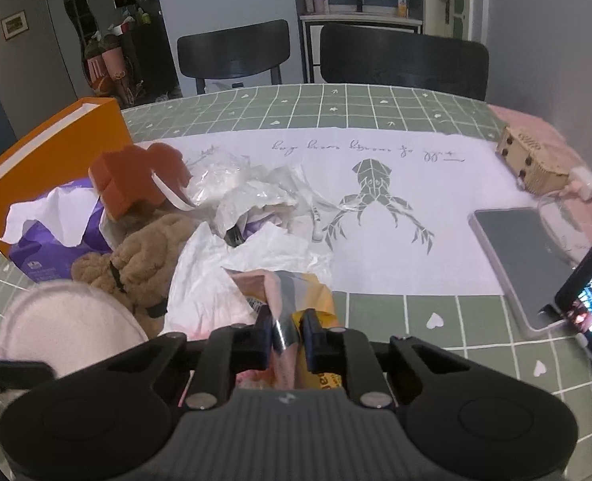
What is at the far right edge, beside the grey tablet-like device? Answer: A black phone-like device
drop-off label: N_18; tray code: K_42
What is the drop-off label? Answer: N_18
How far is the table near x=374, y=103 from me, looking through this camera? Round it. Answer: around 20 in
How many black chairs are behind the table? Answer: Two
What's the camera's distance to the wooden box near x=533, y=163? Round it. Answer: around 11 in
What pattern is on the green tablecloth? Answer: It has a grid of pale lines with small pale hearts.
